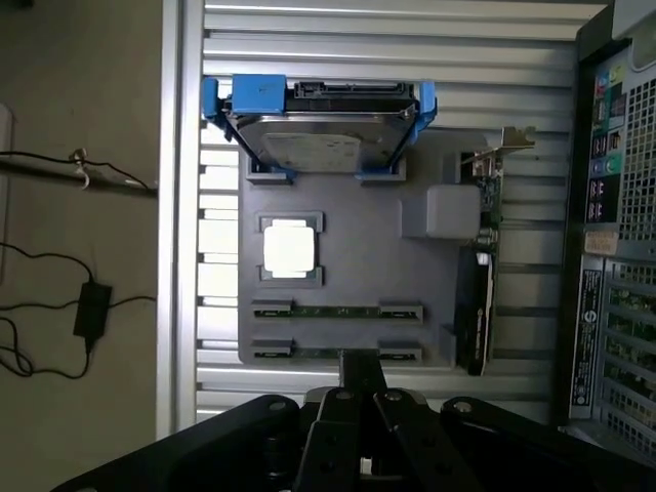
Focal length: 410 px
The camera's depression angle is 88 deg.
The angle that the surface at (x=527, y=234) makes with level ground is 0 deg.
